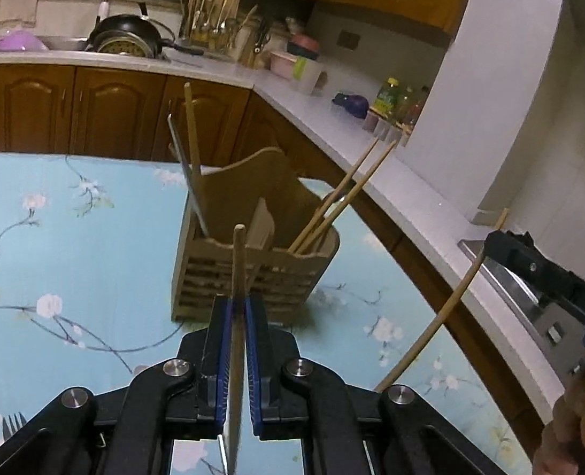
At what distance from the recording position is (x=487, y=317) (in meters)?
0.49

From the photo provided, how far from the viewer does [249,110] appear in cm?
126.9

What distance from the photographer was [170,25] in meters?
1.28

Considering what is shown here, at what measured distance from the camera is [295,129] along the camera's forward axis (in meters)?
1.01

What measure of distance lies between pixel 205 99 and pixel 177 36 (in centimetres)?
45.0

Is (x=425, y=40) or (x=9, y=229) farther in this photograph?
(x=425, y=40)

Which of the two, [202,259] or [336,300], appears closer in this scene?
[202,259]

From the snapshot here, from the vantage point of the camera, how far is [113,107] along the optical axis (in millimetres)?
1038

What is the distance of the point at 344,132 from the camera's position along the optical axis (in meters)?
1.04

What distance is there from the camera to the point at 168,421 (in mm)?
61

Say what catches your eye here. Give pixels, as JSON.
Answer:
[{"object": "wooden chopstick", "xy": [237, 266]}]

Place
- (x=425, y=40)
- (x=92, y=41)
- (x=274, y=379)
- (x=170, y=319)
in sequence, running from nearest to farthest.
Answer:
(x=274, y=379)
(x=170, y=319)
(x=92, y=41)
(x=425, y=40)

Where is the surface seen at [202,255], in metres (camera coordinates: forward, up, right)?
(0.282, -0.016, -0.079)

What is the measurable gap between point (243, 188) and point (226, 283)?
9.4cm

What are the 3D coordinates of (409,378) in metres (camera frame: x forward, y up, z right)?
(0.389, -0.184, 0.161)

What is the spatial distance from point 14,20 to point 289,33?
1.53 meters

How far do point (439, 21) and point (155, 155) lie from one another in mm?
1193

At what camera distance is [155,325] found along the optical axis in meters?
0.32
